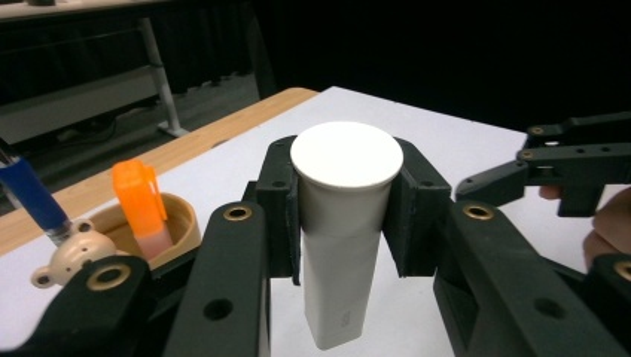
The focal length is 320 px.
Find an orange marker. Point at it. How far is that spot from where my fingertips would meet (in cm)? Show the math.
Where the fingertips would meet: pixel (344, 184), depth ≈ 11.2 cm
Orange marker: pixel (133, 174), depth ≈ 16.3 cm
Forward = object depth - fingertip depth = 16.3 - 11.2 = 5.1 cm
Right of the fingertips ≈ -10.2 cm
Down from the fingertips ≈ -0.4 cm
Total distance = √(forward² + right² + down²) = √(5.1² + (-10.2)² + (-0.4)²) = 11.4 cm
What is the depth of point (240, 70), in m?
2.61
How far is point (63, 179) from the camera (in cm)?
150.0
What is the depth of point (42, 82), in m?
1.60
